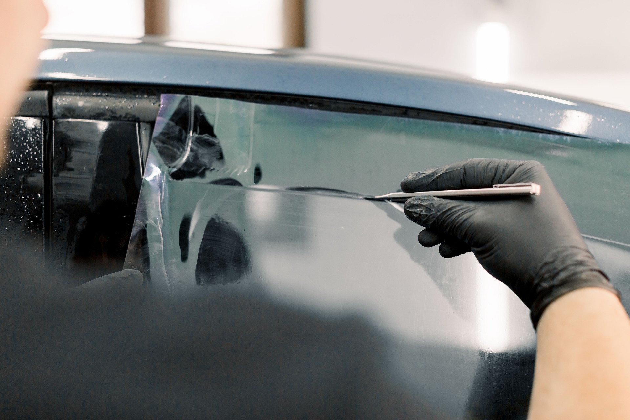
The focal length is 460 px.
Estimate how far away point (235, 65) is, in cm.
40.0
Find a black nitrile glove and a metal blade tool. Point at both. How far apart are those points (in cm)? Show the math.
Black nitrile glove: pixel (506, 228), depth ≈ 36.2 cm
Metal blade tool: pixel (471, 191), depth ≈ 36.3 cm
Difference in the image plane ≈ 4.0 cm
Depth difference = 36.3 − 36.2 = 0.1 cm
Total distance = √(difference in the image plane² + depth difference²) = √(4.0² + 0.1²) = 4.0 cm
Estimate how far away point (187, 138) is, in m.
0.397
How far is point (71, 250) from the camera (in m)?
0.383
